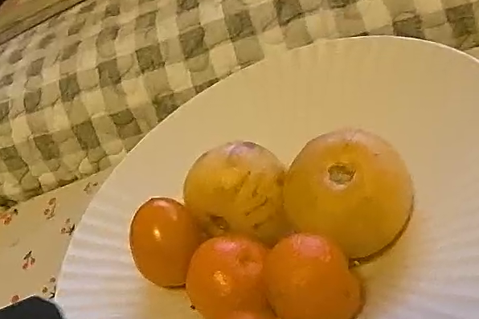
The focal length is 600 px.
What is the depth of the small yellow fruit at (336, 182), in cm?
23.6
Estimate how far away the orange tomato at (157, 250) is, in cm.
26.0
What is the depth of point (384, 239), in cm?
21.9
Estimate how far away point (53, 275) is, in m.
0.349
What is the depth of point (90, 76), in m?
0.376
